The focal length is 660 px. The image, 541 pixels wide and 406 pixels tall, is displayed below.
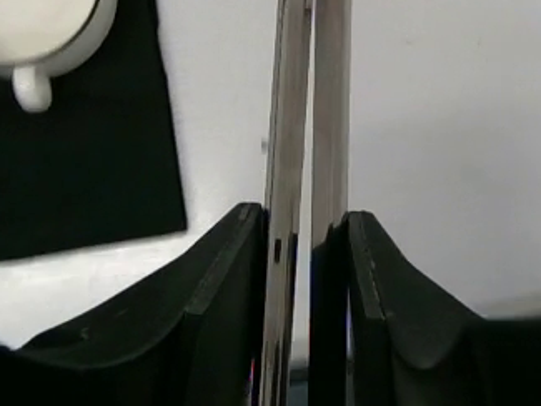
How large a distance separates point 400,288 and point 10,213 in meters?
0.371

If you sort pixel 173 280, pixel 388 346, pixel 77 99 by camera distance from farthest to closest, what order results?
1. pixel 77 99
2. pixel 173 280
3. pixel 388 346

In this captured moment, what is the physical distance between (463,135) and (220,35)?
179mm

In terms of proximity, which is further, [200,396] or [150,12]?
[150,12]

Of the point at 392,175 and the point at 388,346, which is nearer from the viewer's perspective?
the point at 388,346

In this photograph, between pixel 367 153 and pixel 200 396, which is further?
pixel 367 153

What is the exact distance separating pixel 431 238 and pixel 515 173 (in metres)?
0.075

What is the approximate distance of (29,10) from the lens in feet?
1.369

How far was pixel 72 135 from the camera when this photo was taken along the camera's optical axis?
0.419 meters

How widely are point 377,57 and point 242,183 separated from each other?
12.6cm

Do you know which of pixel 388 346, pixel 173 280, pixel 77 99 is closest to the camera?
pixel 388 346

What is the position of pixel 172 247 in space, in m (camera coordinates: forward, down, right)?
(0.433, 0.028, -0.063)

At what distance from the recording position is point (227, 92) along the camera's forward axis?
435 millimetres

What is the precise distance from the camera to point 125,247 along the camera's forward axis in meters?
0.432

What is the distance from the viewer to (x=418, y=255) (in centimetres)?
43.9

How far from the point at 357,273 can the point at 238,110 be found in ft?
1.121

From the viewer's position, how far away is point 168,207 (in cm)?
42.1

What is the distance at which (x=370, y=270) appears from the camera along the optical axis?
0.339ft

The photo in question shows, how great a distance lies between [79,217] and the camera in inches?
16.55

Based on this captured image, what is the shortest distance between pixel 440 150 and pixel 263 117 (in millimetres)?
122

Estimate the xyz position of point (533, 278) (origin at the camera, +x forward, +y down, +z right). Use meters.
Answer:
(0.442, 0.052, 0.181)

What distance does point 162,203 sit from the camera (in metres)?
0.420

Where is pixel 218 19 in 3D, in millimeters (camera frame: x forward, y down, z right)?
(435, -123, -34)
